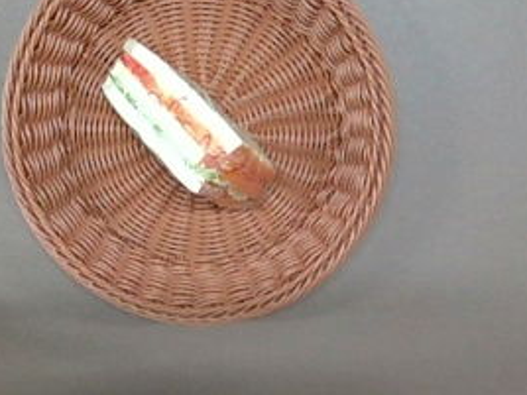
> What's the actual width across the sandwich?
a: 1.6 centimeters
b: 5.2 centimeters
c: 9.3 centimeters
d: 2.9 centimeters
b
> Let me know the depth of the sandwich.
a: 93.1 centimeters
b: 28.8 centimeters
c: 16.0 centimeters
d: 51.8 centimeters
d
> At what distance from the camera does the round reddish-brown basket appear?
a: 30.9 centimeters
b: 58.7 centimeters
b
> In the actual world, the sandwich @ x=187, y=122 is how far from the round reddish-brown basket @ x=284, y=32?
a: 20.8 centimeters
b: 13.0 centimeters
b
